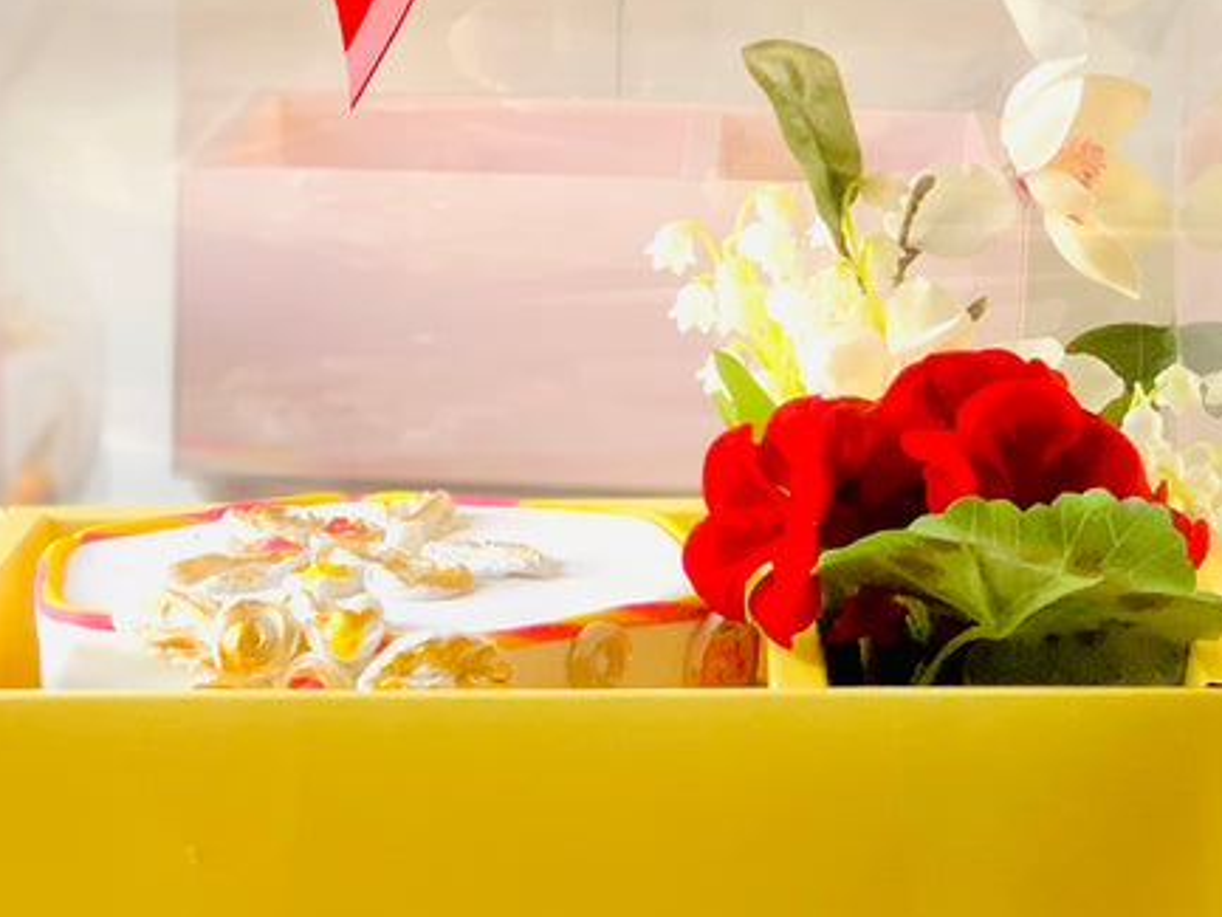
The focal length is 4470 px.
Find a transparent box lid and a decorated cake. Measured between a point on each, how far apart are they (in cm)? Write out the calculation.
Transparent box lid: pixel (537, 97), depth ≈ 85.0 cm
Decorated cake: pixel (376, 599), depth ≈ 81.1 cm
Offset across the image ≈ 9.8 cm
Depth offset = 85.0 - 81.1 = 3.9 cm
Straight-line distance = sqrt(offset across the image^2 + depth offset^2) = sqrt(9.8^2 + 3.9^2) = 10.5 cm
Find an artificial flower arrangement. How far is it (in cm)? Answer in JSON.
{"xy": [944, 424], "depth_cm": 78.6}
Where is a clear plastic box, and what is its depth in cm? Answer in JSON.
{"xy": [534, 345], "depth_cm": 88.1}
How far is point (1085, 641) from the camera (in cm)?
77.2
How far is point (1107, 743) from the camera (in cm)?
74.6
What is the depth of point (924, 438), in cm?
77.3
